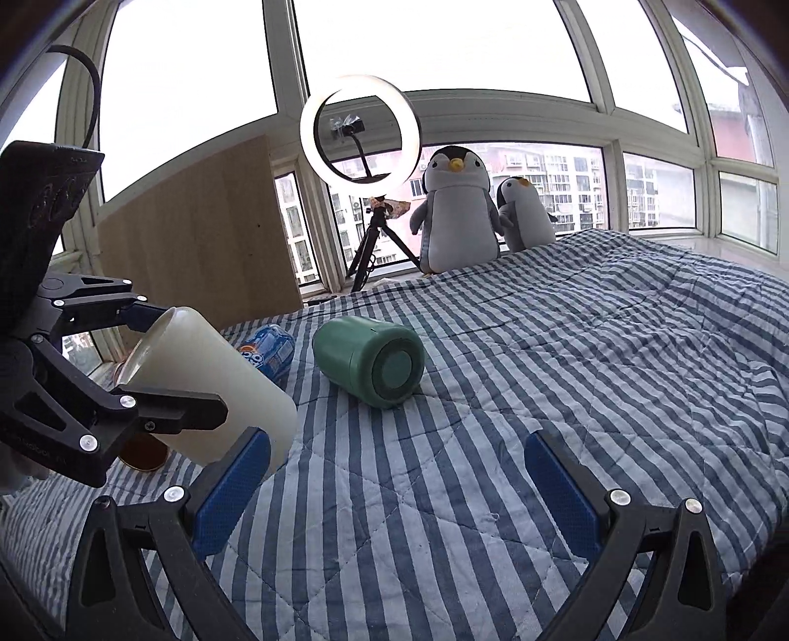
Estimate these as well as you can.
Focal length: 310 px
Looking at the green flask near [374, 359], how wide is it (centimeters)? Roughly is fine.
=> about 7 cm
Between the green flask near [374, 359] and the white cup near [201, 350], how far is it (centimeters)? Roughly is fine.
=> about 15 cm
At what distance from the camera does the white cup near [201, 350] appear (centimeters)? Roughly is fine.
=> about 10 cm
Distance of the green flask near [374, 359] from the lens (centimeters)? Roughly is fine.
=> about 24 cm
